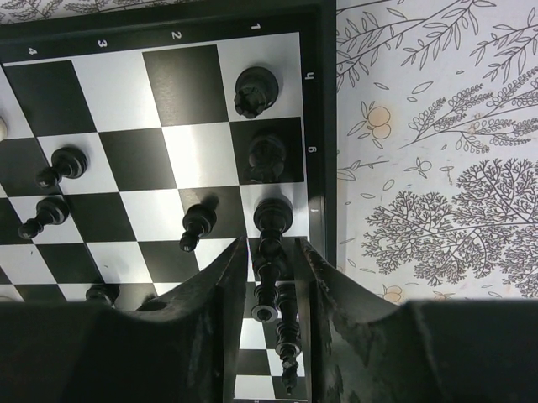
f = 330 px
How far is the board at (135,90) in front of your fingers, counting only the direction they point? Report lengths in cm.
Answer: 4.8 centimetres
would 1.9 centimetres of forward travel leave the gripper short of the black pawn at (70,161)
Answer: Yes
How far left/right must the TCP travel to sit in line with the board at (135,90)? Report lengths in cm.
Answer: Left by 5.7 centimetres
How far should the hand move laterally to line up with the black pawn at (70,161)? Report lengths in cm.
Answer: Left by 9.3 centimetres
